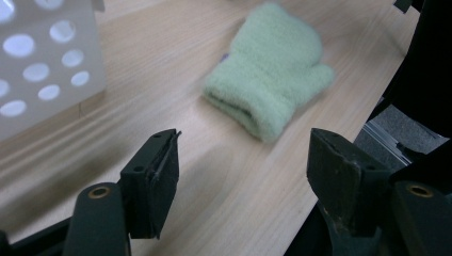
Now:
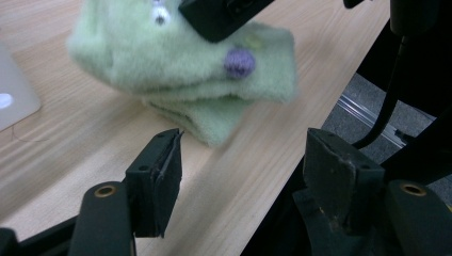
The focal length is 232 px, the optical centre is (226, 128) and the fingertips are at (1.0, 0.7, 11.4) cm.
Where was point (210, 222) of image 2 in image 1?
[261, 213]
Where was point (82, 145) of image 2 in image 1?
[143, 128]
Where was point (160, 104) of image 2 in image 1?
[220, 95]
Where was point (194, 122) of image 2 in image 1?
[254, 116]
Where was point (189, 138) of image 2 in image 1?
[241, 132]
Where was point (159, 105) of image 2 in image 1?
[219, 96]
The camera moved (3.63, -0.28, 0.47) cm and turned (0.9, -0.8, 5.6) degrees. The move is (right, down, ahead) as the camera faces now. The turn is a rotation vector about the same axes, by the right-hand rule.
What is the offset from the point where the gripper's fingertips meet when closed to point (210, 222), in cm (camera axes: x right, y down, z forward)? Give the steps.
Same point in image 1: (261, 213)
Lens distortion: small
With the camera's turn undone = (261, 213) rotated by (-0.9, 0.8, -5.6) degrees = (273, 213)
Shift in x = 273 - 210 = 63 px
Pixels from centre = 273 - 226 = 47 px
Depth = (focal length * move right - pixels from centre * move ahead) / shift = (232 * 3.63 - 47 * 0.47) / 63 = (842.16 - 22.09) / 63 = 820.07 / 63 = 13.0 cm
Right of the camera = (x - centre x) * depth / focal length = (210 - 226) * 13.0 / 232 = -0.9 cm
Down from the camera = (y - centre y) * depth / focal length = (222 - 128) * 13.0 / 232 = 5.3 cm
Offset = (right, down, depth) - fingertips = (-0.9, 5.3, 13.0) - (1.0, 0.7, 11.4) = (-1.9, 4.6, 1.6) cm
Between the fingers? no
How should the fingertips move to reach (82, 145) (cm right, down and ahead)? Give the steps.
Same point in image 1: (143, 128)
Lens distortion: small
With the camera's turn undone = (143, 128) rotated by (-0.9, 0.8, -5.6) degrees = (147, 140)
Shift in x = 147 - 82 = 65 px
Pixels from centre = 147 - 226 = -79 px
Depth = (focal length * move right - pixels from centre * move ahead) / shift = (232 * 3.63 - (-79) * 0.47) / 65 = (842.16 - (-37.13)) / 65 = 879.29 / 65 = 13.5 cm
Right of the camera = (x - centre x) * depth / focal length = (82 - 226) * 13.5 / 232 = -8.4 cm
Down from the camera = (y - centre y) * depth / focal length = (145 - 128) * 13.5 / 232 = 1.0 cm
Offset = (right, down, depth) - fingertips = (-8.4, 1.0, 13.5) - (1.0, 0.7, 11.4) = (-9.4, 0.3, 2.1) cm
Between the fingers? no
